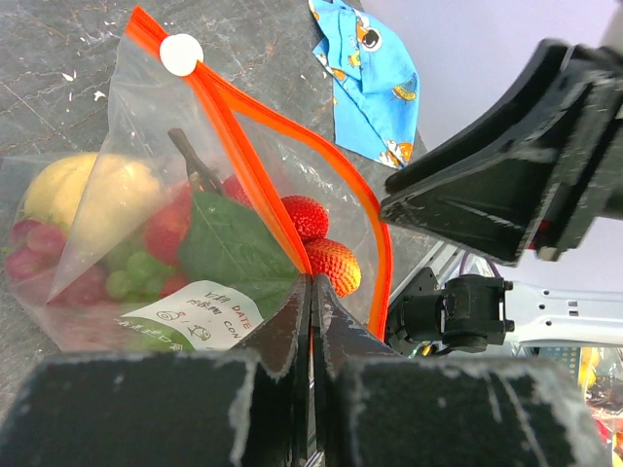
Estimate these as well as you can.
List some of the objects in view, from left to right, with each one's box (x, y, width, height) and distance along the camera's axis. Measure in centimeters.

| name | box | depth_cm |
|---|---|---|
| blue patterned cloth | [309, 0, 111, 167] | 60.5 |
| yellow toy fruit | [578, 365, 19, 24] | 72.6 |

